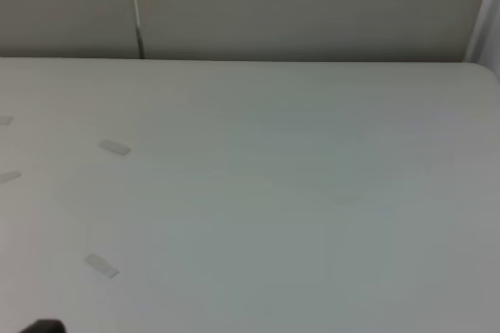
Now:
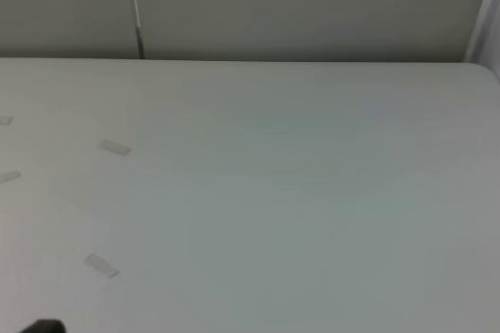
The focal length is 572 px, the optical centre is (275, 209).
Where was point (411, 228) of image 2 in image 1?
[410, 228]
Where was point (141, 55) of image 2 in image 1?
[141, 55]
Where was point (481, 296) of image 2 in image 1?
[481, 297]
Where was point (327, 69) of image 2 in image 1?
[327, 68]
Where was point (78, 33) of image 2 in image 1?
[78, 32]
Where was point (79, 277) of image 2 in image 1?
[79, 278]
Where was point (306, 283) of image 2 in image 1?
[306, 284]
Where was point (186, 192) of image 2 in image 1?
[186, 192]
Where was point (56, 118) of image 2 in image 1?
[55, 117]
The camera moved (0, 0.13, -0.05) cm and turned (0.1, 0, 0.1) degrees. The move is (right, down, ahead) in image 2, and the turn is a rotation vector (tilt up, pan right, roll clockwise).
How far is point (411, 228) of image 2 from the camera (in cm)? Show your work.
Match in image 1: (410, 228)
Lens distortion: small
Without the rotation = (410, 228) rotated by (-0.1, 0, -0.1) degrees = (410, 229)
Disparity in x = 410 - 411 = -1 px, too small to triangulate
Depth by eye ≈ 51.1 cm
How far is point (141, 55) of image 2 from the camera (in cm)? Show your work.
Match in image 1: (141, 55)
Lens distortion: small
Without the rotation = (141, 55) rotated by (-0.1, 0, -0.1) degrees = (141, 56)
Disparity in y = 56 - 55 = 1 px, too small to triangulate
Depth by eye ≈ 68.8 cm
